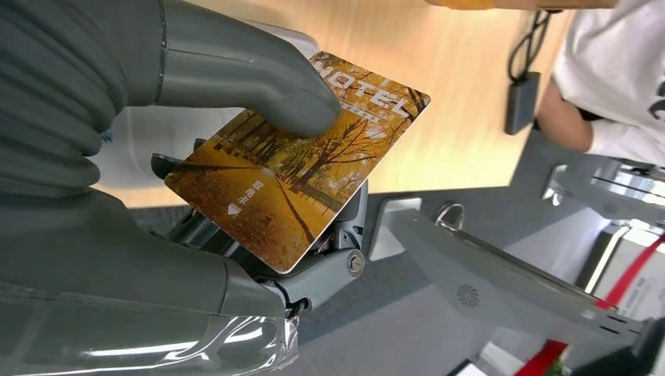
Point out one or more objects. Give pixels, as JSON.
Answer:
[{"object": "card", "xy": [295, 161]}]

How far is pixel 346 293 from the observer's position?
5.792ft
